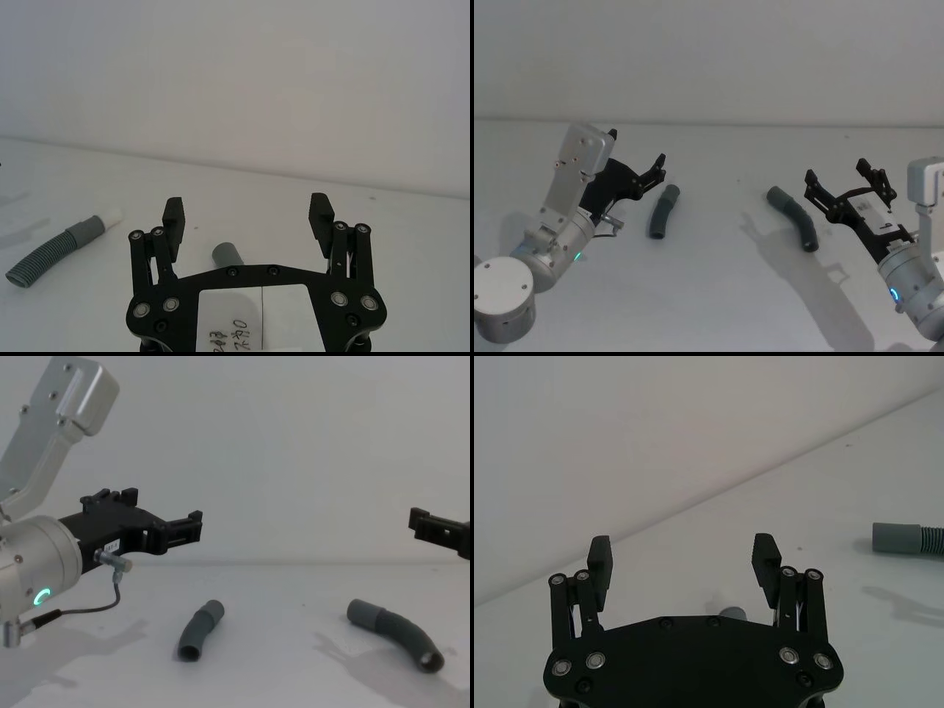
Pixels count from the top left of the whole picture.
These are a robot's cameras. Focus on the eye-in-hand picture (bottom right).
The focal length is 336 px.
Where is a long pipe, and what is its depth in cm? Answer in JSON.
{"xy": [920, 540], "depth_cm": 31.0}
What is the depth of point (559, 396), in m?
0.37
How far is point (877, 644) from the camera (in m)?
0.26
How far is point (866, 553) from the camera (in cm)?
34.1
